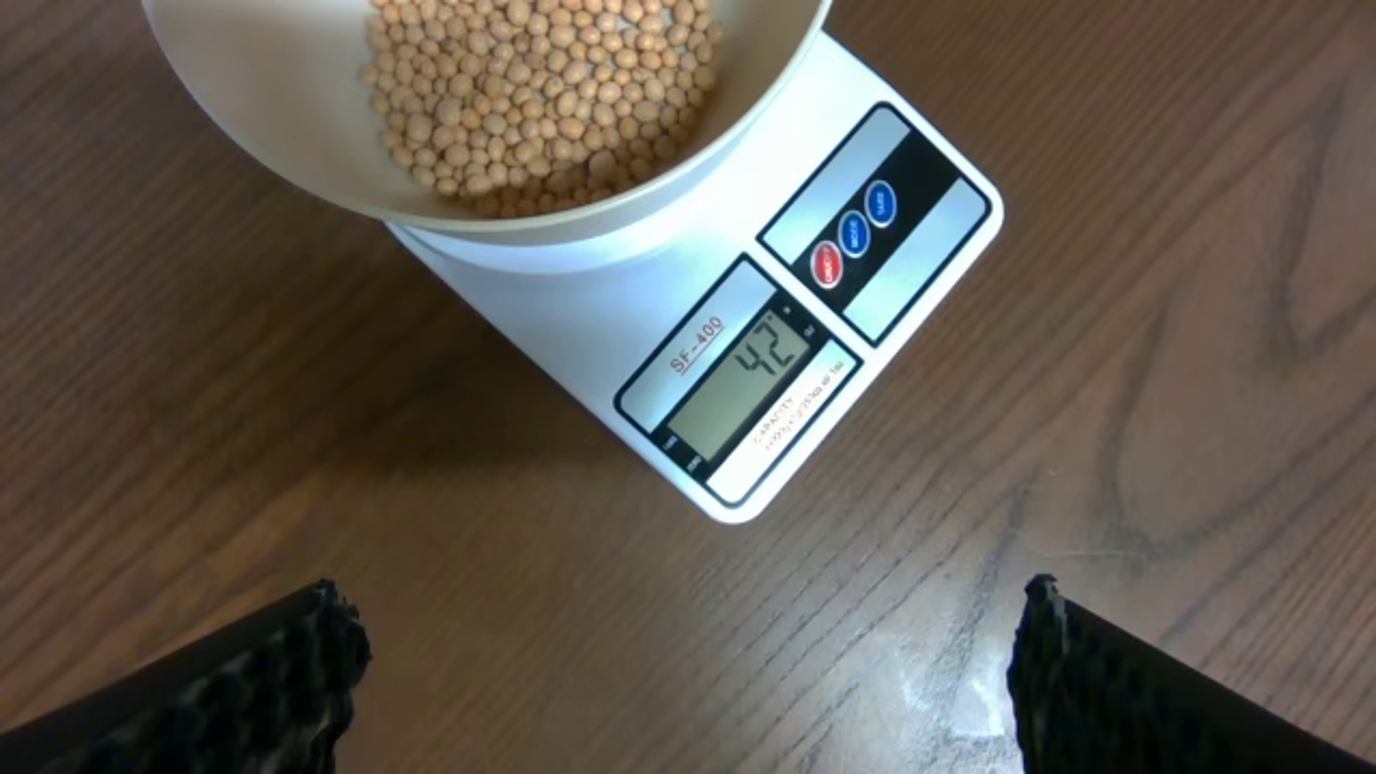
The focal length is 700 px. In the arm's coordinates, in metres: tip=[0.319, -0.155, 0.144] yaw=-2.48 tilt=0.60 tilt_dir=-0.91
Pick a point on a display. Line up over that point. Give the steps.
Display: pixel (766, 355)
Where the gripper would land: (691, 543)
Gap right in the image ≈ 0.024 m
Gap up in the image ≈ 0.065 m
Image right, in the arm's axes = (cos(yaw), sin(yaw)) = (cos(-2.48), sin(-2.48)) = (-0.789, -0.614)
Image up, in the arm's axes = (-sin(yaw), cos(yaw)) = (0.614, -0.789)
Move = gap right × image right + gap up × image up = 0.024 × (-0.789, -0.614) + 0.065 × (0.614, -0.789) = (0.021, -0.066) m
New position = tip + move = (0.319, -0.155) + (0.021, -0.066) = (0.340, -0.221) m
Length of the move = √(0.021² + (-0.066)²) = 0.069 m
Already lined up (within 0.02 m)? 0.069 ≥ 0.02, so no
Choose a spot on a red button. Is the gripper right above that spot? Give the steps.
Red button: pixel (824, 254)
Where the gripper would land: (691, 543)
Gap right in the image ≈ 0.045 m
Gap up in the image ≈ 0.100 m
Image right, in the arm's axes = (cos(yaw), sin(yaw)) = (cos(-2.48), sin(-2.48)) = (-0.789, -0.614)
Image up, in the arm's axes = (-sin(yaw), cos(yaw)) = (0.614, -0.789)
Move = gap right × image right + gap up × image up = 0.045 × (-0.789, -0.614) + 0.100 × (0.614, -0.789) = (0.026, -0.107) m
New position = tip + move = (0.319, -0.155) + (0.026, -0.107) = (0.345, -0.262) m
Length of the move = √(0.026² + (-0.107)²) = 0.110 m
Lined up (within 0.02 m)? 0.110 ≥ 0.02, so no
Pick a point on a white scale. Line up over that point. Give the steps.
White scale: pixel (719, 342)
Where the gripper would land: (691, 543)
Gap right in the image ≈ 0.008 m
Gap up in the image ≈ 0.069 m
Image right, in the arm's axes = (cos(yaw), sin(yaw)) = (cos(-2.48), sin(-2.48)) = (-0.789, -0.614)
Image up, in the arm's axes = (-sin(yaw), cos(yaw)) = (0.614, -0.789)
Move = gap right × image right + gap up × image up = 0.008 × (-0.789, -0.614) + 0.069 × (0.614, -0.789) = (0.036, -0.059) m
New position = tip + move = (0.319, -0.155) + (0.036, -0.059) = (0.355, -0.214) m
Length of the move = √(0.036² + (-0.059)²) = 0.069 m
Already lined up (within 0.02 m)? 0.069 ≥ 0.02, so no
